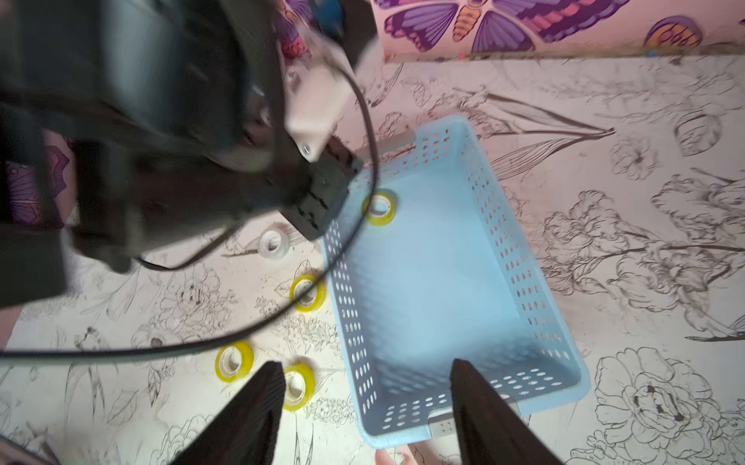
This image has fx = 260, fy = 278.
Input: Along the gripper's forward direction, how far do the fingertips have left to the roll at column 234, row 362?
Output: 19.5 centimeters
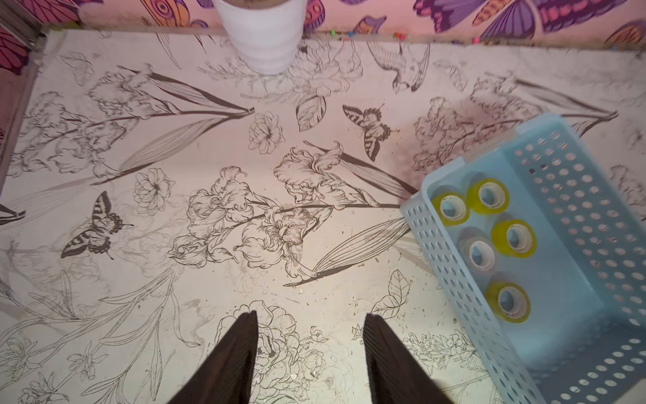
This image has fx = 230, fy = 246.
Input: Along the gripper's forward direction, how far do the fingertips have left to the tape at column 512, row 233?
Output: 20.7 centimeters
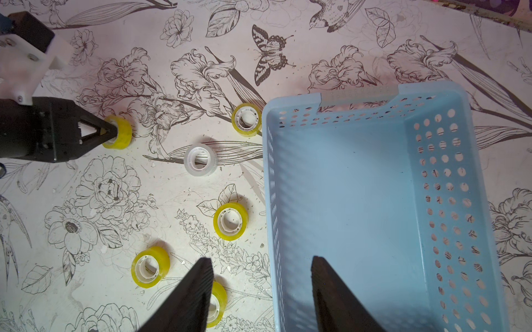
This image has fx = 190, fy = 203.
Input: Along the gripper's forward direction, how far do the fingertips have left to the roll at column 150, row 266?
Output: 12.5 centimeters
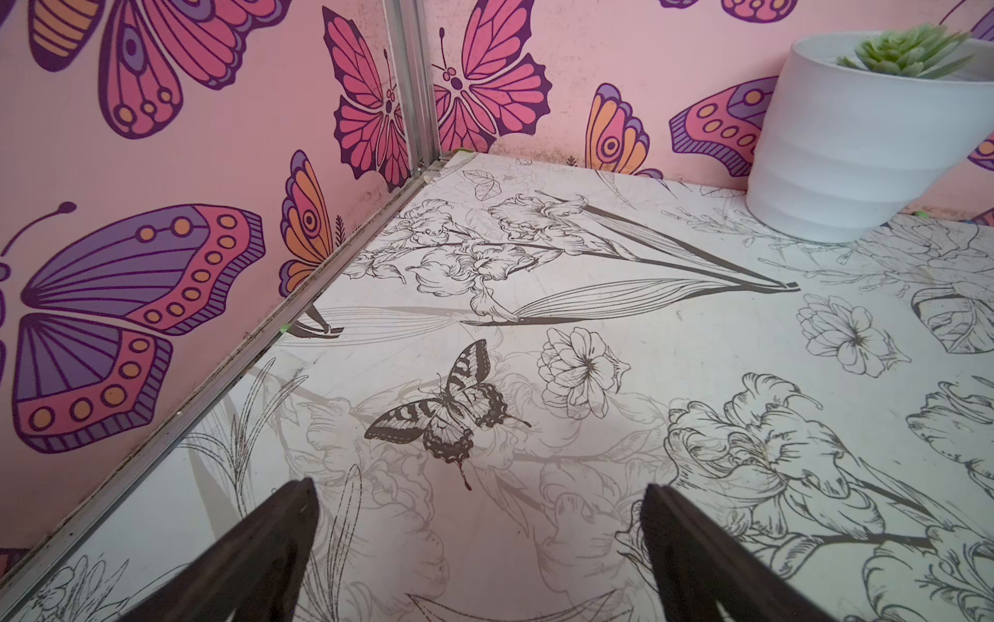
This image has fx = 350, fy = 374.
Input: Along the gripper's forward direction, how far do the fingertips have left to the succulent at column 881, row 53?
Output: 22.3 centimeters
